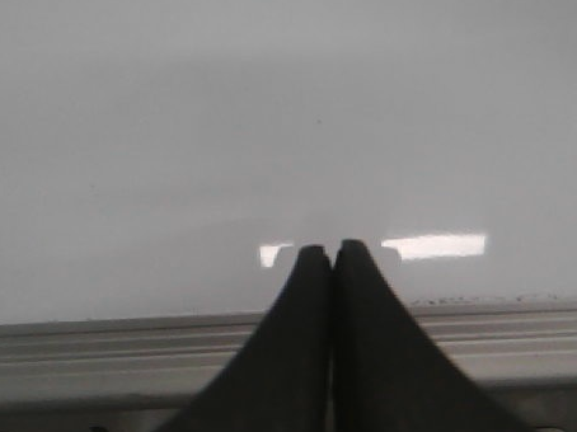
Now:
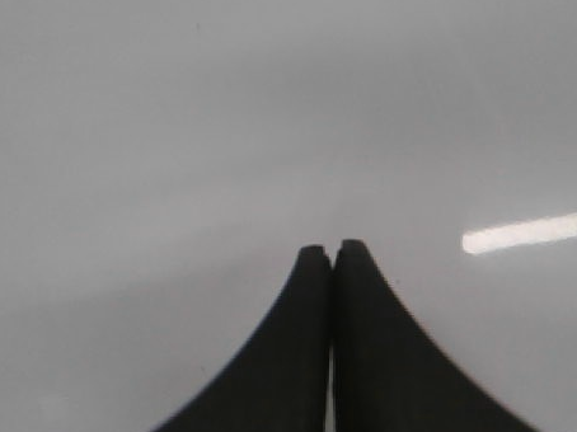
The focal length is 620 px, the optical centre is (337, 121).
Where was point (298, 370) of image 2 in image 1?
on the gripper
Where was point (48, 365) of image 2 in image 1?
out of view
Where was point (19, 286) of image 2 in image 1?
out of view
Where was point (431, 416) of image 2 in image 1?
on the gripper
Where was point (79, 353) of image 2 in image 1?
out of view
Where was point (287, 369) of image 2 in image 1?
on the gripper
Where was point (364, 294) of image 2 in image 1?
on the gripper
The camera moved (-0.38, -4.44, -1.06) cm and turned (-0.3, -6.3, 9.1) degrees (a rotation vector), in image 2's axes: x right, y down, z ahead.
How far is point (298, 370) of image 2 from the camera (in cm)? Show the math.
Match in image 1: it moves with the camera, so can't triangulate
Depth by eye ≈ 7.3 cm
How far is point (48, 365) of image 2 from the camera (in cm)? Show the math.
Match in image 1: out of view, so can't triangulate
Depth by eye ≈ 19.1 cm
